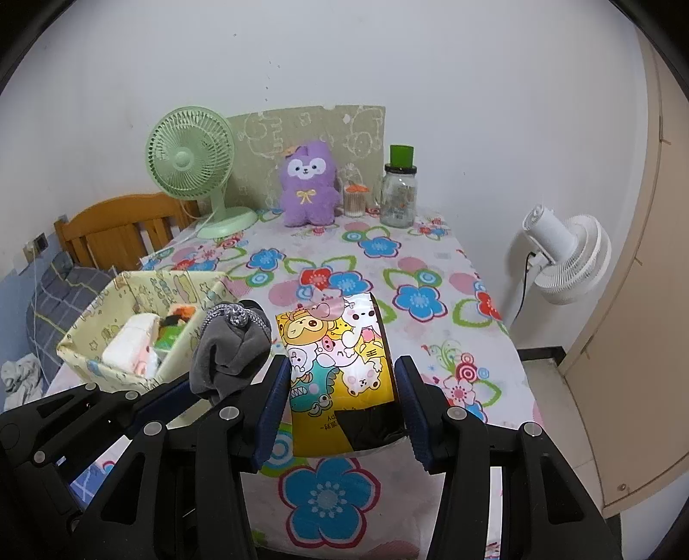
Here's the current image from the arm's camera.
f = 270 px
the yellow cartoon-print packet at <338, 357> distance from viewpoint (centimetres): 11
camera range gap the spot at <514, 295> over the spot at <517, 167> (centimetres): 27
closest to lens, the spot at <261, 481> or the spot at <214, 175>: spot at <261, 481>
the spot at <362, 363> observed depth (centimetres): 11
